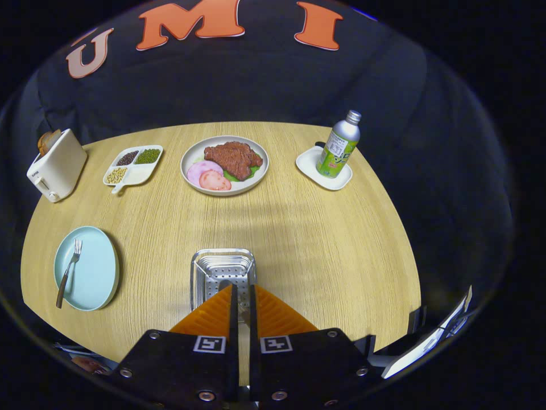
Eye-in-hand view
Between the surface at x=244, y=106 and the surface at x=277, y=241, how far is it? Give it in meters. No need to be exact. roughly 0.56 m
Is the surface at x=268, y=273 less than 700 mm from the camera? yes
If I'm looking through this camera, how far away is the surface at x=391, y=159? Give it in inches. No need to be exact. roughly 29 in
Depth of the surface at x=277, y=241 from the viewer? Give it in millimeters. roughly 337 mm
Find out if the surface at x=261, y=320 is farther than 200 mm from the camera no
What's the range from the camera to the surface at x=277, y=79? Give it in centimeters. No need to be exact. roughly 49 cm
